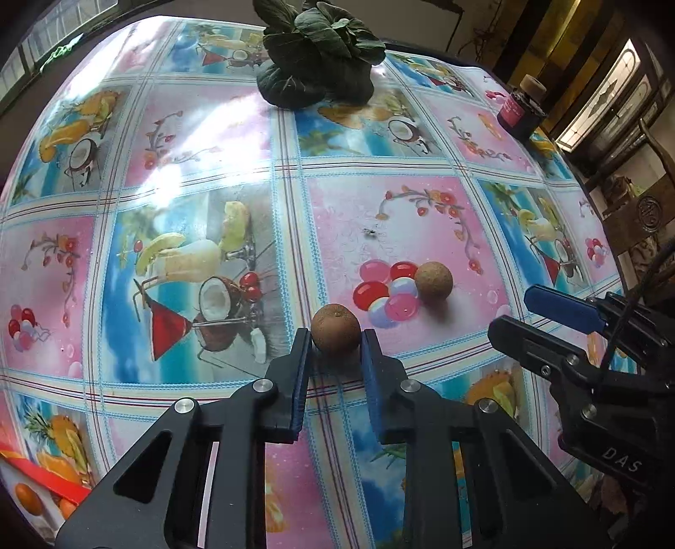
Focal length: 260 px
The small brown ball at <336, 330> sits 12 centimeters from the camera.
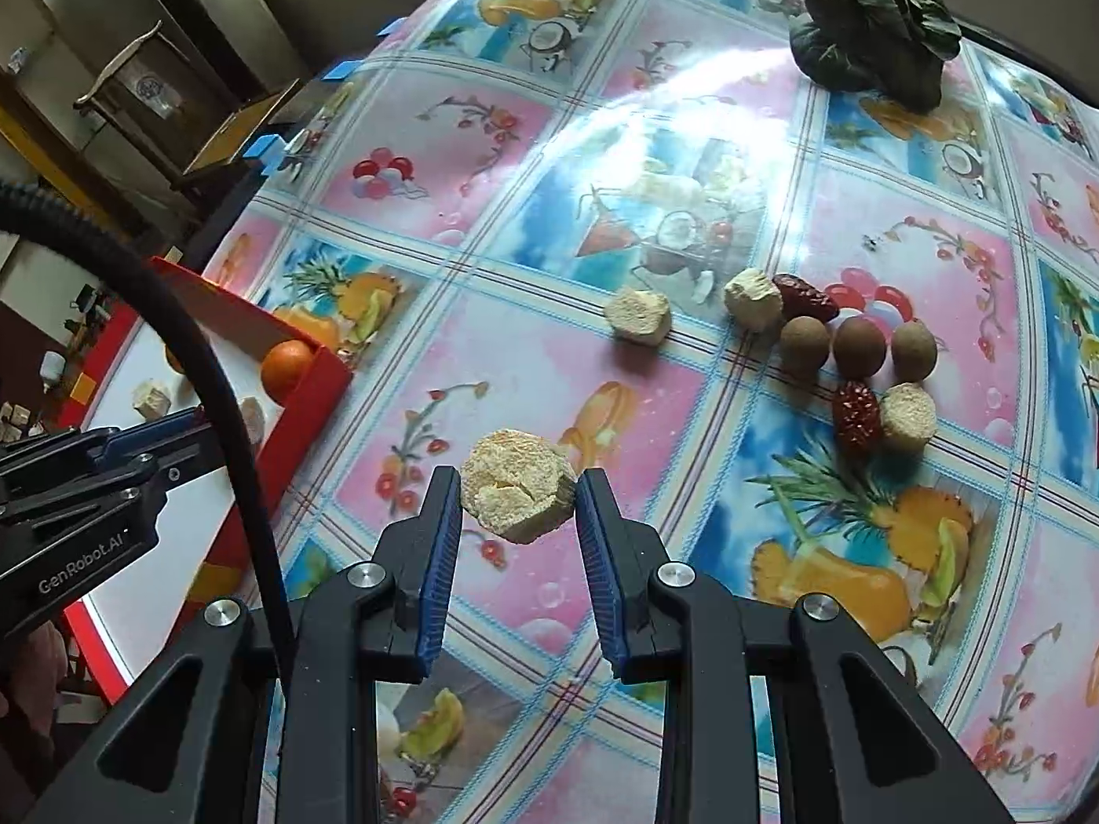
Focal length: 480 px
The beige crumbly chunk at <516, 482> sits 12 centimeters from the camera.
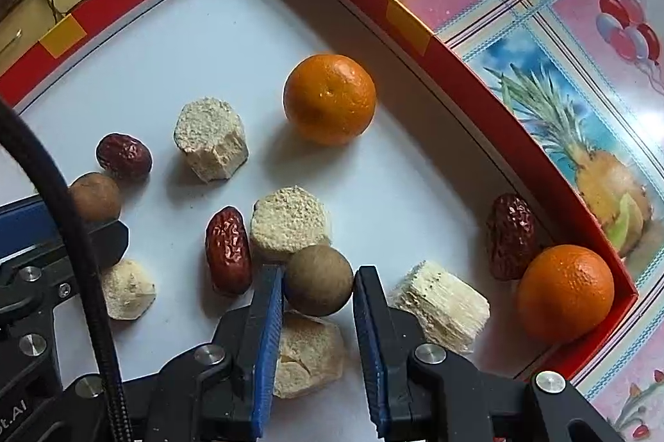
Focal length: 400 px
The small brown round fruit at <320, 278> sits 11 centimeters from the camera.
